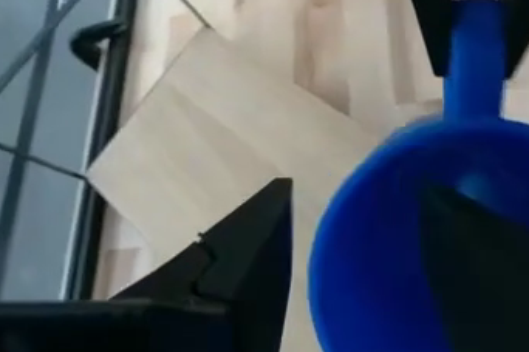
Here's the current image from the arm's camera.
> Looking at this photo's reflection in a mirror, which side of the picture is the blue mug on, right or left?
left
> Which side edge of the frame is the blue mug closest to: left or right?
right
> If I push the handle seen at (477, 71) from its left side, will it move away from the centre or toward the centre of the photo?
away from the centre
